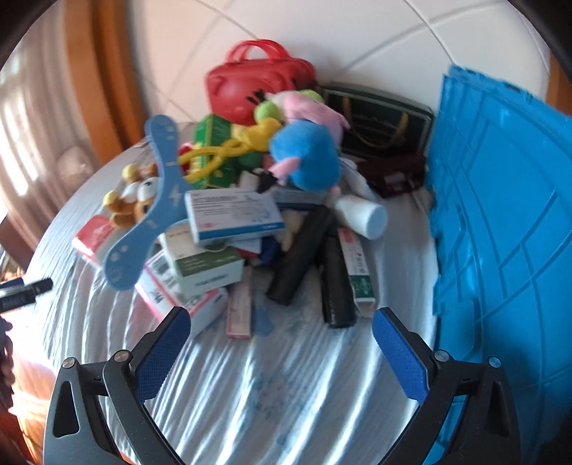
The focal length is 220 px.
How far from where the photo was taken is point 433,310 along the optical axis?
0.771ft

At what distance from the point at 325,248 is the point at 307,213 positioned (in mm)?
63

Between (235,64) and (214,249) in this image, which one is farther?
(235,64)

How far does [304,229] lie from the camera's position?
295 millimetres

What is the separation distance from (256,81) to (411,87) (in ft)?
1.35

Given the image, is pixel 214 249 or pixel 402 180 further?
pixel 402 180

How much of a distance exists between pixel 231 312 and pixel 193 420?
0.14m

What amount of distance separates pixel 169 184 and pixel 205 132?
126 millimetres

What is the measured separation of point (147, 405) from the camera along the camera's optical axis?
0.559ft

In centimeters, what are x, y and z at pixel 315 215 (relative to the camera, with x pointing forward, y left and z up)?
(30.5, -4.7, 4.0)

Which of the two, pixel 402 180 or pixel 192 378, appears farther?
pixel 402 180

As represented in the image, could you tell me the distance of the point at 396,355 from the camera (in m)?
0.08

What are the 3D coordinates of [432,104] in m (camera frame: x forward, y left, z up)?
(0.405, -0.411, 0.379)

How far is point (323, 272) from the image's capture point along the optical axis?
0.27 m

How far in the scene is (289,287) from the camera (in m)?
0.26

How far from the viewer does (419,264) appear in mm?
286

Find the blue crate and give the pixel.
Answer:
[501, 214]

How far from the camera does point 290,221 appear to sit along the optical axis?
307 mm
